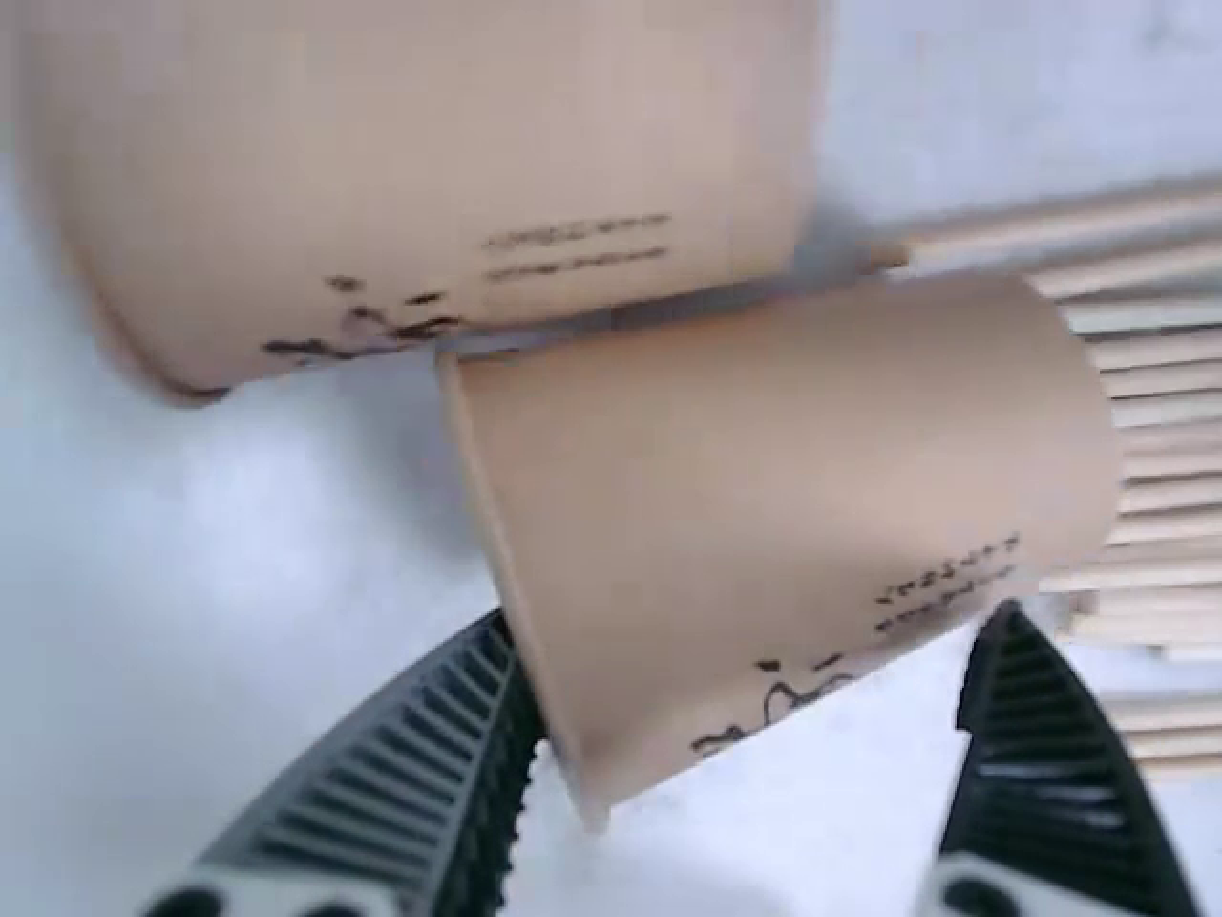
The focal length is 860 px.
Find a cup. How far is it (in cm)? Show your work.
Position in the image: (783, 514)
Edge pixels: (501, 597), (1110, 414)
Size in pixels = sqrt((1110 - 501)^2 + (597 - 414)^2) = 636 px
Physical size: about 9.2 cm
Distance from the camera = focal length * physical size / size in pixels = 860 * 9.2 / 636 = 12.4 cm
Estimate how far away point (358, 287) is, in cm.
10.9
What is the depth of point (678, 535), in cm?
11.1
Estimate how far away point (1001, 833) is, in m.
0.082
